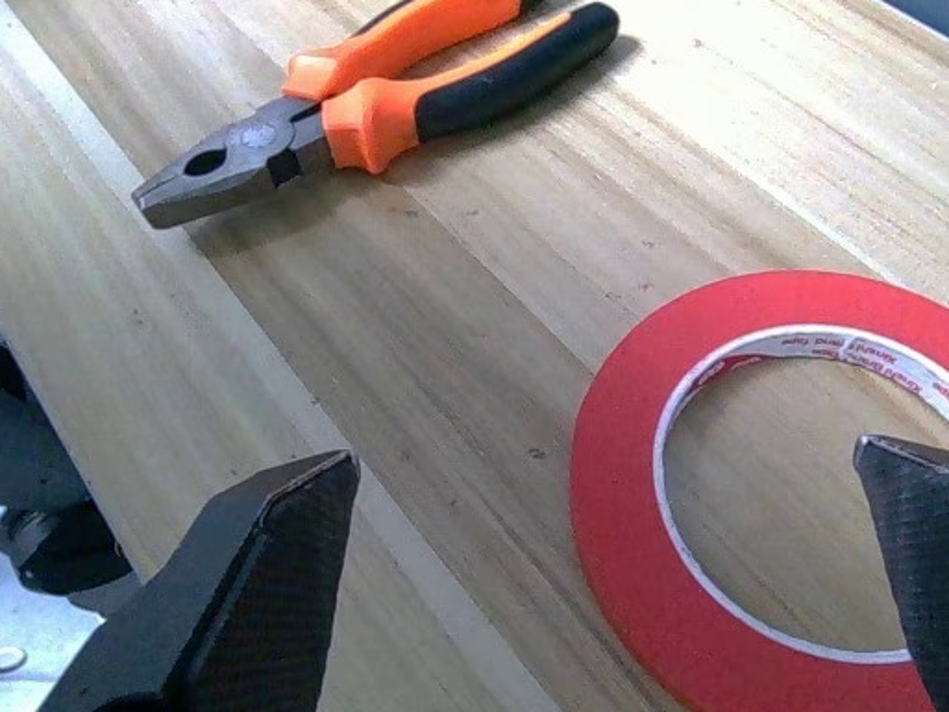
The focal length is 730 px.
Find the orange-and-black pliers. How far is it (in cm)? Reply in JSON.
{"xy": [339, 115], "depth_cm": 20.9}
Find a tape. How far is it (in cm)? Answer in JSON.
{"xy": [820, 703], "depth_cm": 14.0}
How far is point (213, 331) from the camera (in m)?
0.198
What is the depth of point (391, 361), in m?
0.191
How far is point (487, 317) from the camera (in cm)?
19.6
